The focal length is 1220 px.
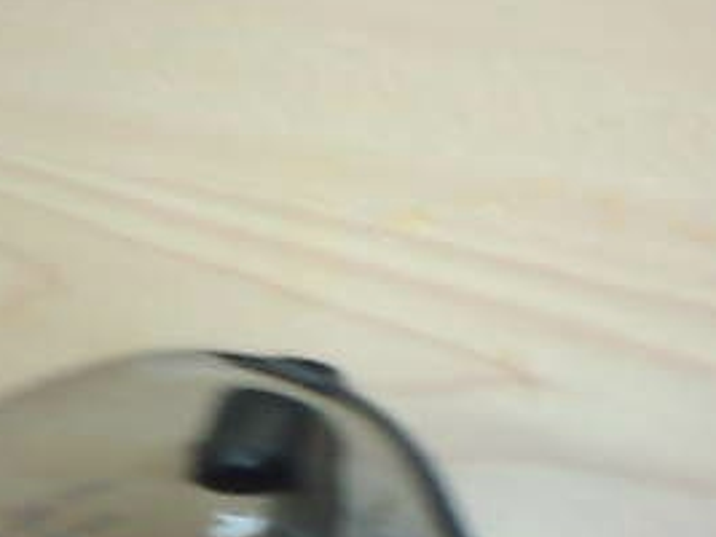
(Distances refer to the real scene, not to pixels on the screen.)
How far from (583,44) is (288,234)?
0.279ft

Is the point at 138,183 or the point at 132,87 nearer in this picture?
the point at 138,183

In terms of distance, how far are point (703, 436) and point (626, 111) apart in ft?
0.28

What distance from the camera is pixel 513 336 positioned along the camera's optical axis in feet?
0.67

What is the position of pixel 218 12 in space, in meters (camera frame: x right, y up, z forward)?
(-0.034, 0.062, 0.296)

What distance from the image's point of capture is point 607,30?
0.27m

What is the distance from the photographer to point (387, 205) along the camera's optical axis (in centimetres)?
23.4

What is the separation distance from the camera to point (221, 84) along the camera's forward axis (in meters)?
0.27

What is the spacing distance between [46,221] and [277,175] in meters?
0.05

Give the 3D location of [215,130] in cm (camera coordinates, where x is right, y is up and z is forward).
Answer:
(-3.0, 2.9, 25.9)

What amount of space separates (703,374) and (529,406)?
0.092 ft

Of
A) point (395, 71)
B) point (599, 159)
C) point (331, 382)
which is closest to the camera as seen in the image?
point (331, 382)

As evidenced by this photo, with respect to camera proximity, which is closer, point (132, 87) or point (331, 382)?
point (331, 382)

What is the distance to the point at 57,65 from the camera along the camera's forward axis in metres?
0.28

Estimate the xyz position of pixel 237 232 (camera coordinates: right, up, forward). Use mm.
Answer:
(-23, 7, 233)

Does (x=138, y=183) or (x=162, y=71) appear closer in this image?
(x=138, y=183)

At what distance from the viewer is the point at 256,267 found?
0.23m

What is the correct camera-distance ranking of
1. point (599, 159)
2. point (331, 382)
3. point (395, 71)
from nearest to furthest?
point (331, 382) → point (599, 159) → point (395, 71)

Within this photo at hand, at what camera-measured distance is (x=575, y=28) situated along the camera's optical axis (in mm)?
274

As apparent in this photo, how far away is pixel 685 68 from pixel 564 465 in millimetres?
110

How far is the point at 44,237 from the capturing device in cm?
23.7

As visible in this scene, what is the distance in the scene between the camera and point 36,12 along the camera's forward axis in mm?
306

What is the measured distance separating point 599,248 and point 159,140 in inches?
3.82
